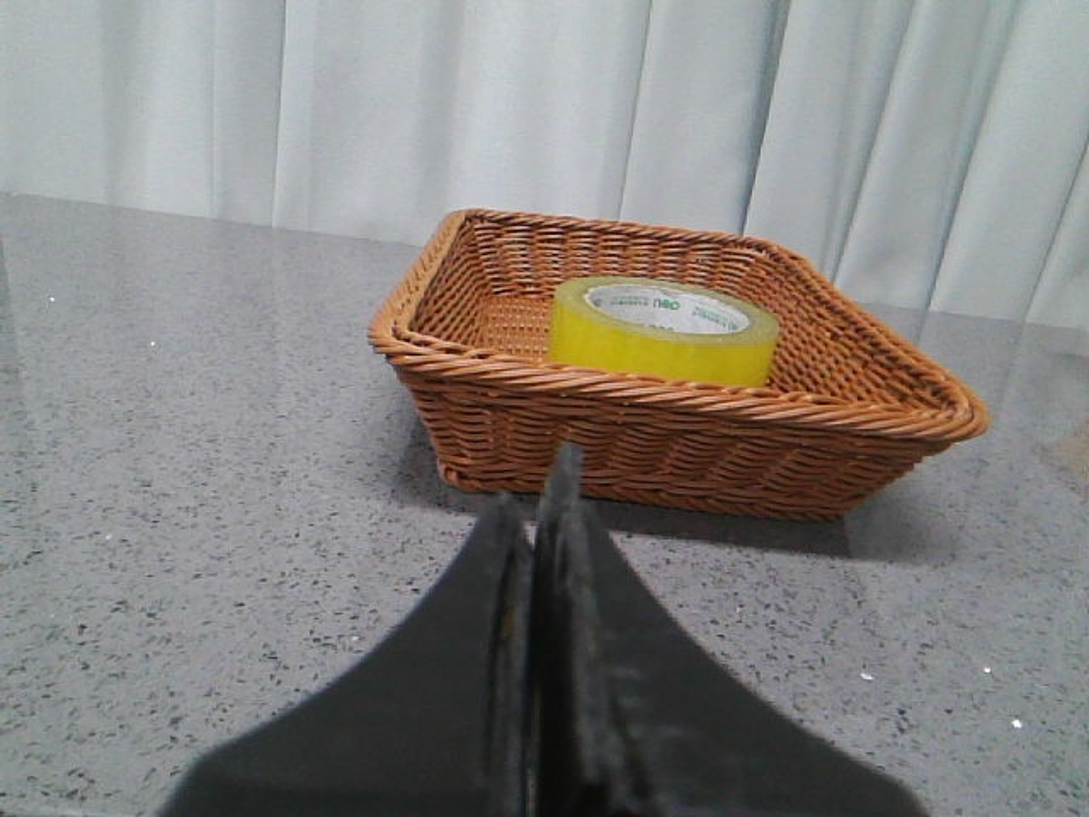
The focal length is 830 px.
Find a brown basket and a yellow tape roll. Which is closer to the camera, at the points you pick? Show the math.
Brown basket: at (853, 407), depth: about 30.1 cm
Yellow tape roll: at (603, 339), depth: about 37.0 cm
Compare the depths: 30.1 < 37.0
Answer: brown basket
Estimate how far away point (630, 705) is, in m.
0.068
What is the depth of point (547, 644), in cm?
9.7
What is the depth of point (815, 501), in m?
0.340
